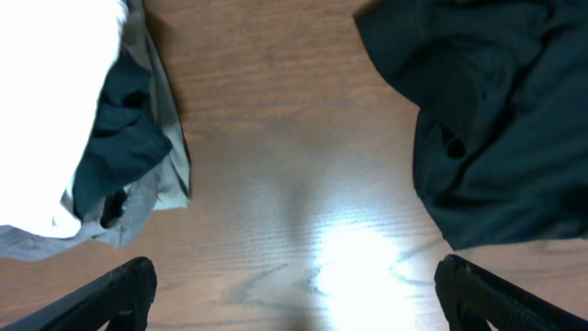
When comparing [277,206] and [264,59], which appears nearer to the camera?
[264,59]

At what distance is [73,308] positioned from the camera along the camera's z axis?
0.204 feet

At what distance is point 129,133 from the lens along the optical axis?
10.66 inches

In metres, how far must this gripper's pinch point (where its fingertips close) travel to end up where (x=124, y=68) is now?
0.245

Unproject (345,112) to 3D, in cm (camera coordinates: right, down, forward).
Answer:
(5.8, -6.2, 34.7)

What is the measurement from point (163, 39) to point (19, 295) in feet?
1.333

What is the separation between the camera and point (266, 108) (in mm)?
348

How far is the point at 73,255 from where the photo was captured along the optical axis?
1.298 feet

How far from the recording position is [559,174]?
13.88 inches

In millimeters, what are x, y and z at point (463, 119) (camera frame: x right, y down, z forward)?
(185, -51, 327)

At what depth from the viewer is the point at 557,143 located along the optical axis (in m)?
0.345

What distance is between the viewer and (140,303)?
0.087 metres

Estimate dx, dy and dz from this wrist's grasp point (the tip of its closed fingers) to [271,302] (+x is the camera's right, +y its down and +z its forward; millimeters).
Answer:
(-33, 154, 311)

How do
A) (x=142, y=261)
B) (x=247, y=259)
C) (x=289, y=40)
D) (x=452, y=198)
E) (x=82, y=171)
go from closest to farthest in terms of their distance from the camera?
(x=142, y=261)
(x=82, y=171)
(x=289, y=40)
(x=452, y=198)
(x=247, y=259)

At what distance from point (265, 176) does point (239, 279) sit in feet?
0.486

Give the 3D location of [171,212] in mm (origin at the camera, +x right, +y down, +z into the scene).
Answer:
(-159, 60, 379)

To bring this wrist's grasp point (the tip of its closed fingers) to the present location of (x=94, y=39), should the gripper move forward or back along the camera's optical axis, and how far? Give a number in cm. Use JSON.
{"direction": "forward", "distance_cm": 13.2}

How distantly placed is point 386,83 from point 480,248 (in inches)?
9.72

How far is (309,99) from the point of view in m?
0.344

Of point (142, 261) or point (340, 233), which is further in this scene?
point (340, 233)

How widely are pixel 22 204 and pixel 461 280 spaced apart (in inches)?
12.41

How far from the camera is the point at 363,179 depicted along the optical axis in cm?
36.5

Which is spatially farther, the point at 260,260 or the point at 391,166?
the point at 260,260

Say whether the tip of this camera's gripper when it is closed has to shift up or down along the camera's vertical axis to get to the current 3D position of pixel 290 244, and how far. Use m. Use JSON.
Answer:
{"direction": "down", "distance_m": 0.067}

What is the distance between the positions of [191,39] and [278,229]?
247 mm

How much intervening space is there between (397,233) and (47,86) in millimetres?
384

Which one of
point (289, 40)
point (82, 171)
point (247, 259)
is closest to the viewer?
point (82, 171)
